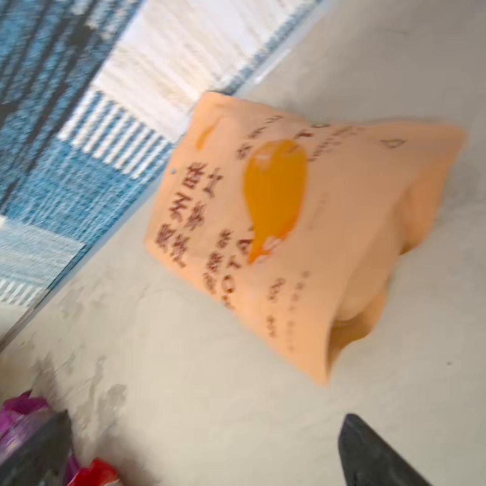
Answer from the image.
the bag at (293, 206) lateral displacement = 6 cm right.
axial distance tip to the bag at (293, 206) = 12 cm.
